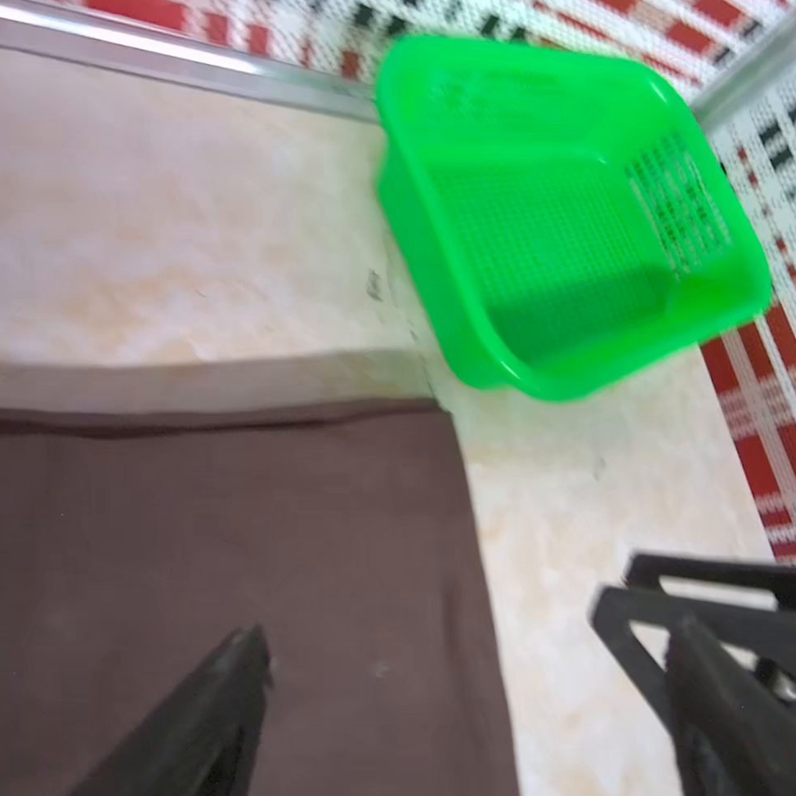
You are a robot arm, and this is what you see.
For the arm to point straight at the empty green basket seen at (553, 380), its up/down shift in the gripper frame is 8.8 cm down.
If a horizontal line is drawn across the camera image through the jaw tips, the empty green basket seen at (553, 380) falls above it.
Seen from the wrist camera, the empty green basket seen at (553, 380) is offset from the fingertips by 5.8 cm right.
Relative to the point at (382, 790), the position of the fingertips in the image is higher.
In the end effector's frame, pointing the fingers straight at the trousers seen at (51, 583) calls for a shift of 18.8 cm left and 11.7 cm down.
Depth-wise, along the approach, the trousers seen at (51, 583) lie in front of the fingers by 11.7 cm.
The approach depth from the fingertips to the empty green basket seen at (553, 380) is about 24.0 cm.
